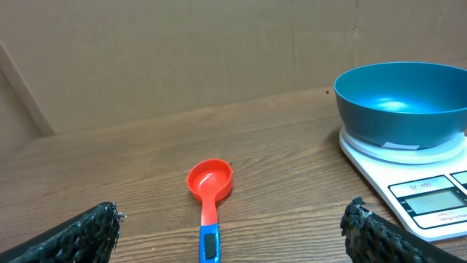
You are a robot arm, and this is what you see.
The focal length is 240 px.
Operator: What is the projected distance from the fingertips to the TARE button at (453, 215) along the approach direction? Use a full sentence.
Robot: The forward distance from the fingertips along the tool axis to the TARE button at (453, 215) is 10.4 cm.
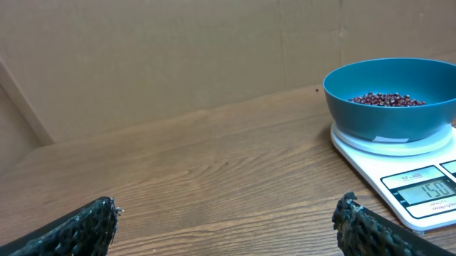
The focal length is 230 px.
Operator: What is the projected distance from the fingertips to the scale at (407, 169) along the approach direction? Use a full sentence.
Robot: The forward distance from the fingertips along the tool axis to the scale at (407, 169) is 15.4 cm.
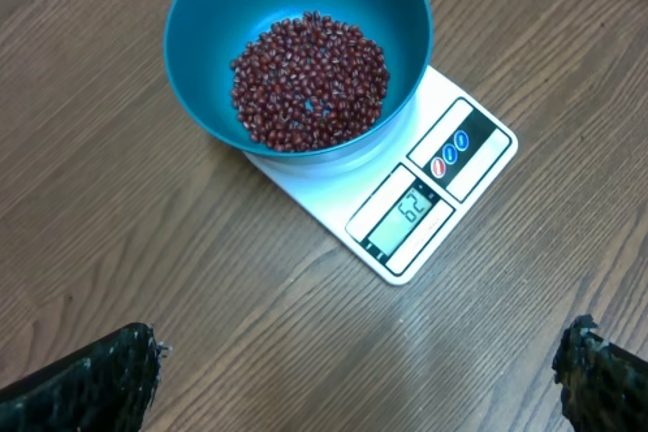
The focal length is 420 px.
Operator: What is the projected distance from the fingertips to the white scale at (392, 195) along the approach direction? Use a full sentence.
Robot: The forward distance from the fingertips along the tool axis to the white scale at (392, 195) is 21.4 cm.
